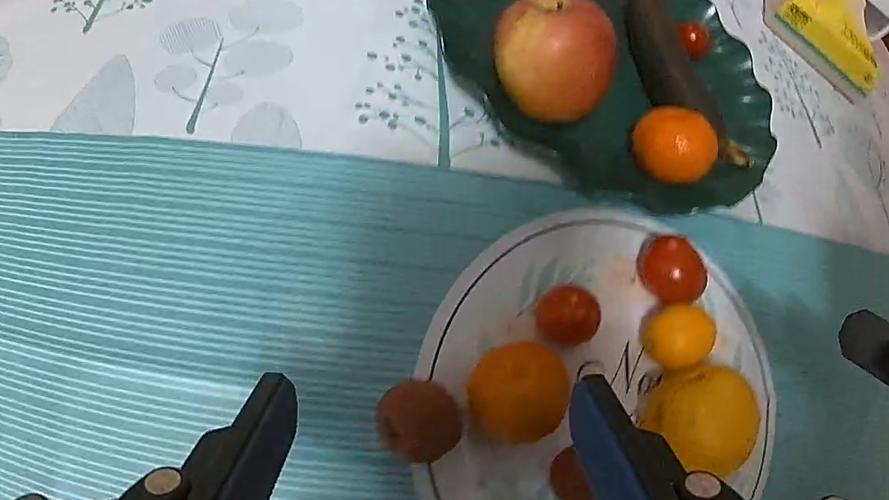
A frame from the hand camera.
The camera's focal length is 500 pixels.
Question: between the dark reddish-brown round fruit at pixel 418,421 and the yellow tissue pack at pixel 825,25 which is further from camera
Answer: the yellow tissue pack

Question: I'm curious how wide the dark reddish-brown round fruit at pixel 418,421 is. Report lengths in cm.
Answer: about 3.1 cm

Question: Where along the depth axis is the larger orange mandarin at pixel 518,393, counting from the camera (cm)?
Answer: about 17.5 cm

